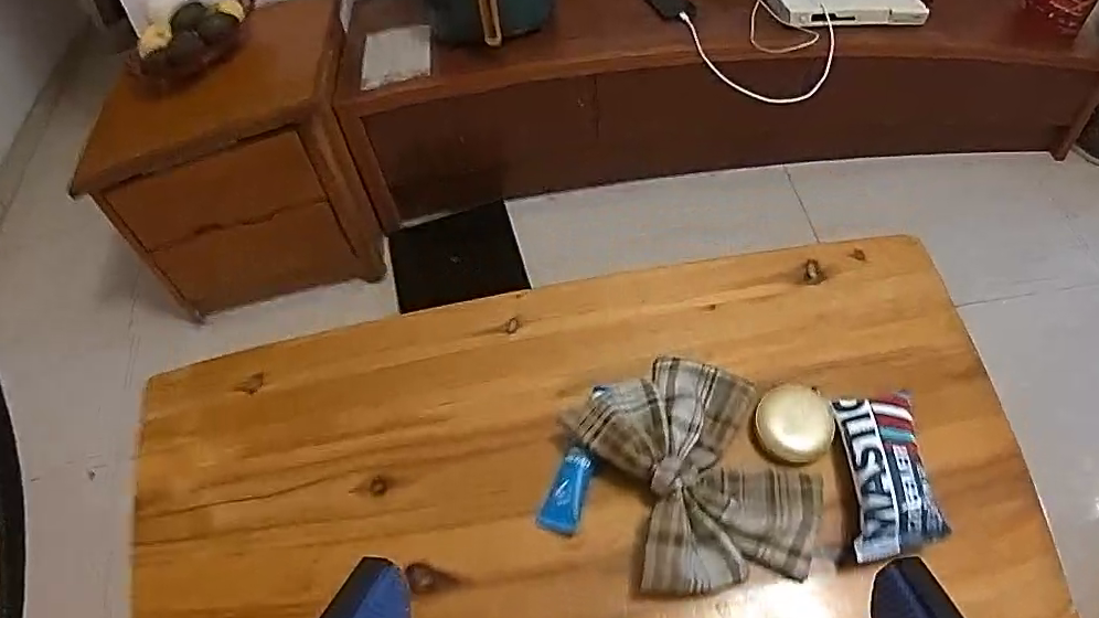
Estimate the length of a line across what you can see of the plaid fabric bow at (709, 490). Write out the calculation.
Actual size ≈ 14.0 cm
Edge pixels: (652, 368), (747, 570)
Size in the image = √((747 - 652)² + (570 - 368)²) = 223 px
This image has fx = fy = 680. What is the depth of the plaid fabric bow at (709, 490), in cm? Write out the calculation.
Distance from the camera = focal length × actual size / size in the image = 680 × 14.0 / 223 = 42.7 cm
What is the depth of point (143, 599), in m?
0.353
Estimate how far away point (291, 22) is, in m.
0.963
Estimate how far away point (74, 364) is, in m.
1.193
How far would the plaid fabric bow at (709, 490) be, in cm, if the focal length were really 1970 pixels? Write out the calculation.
Distance from the camera = focal length × actual size / size in the image = 1970 × 14.0 / 223 = 123.7 cm
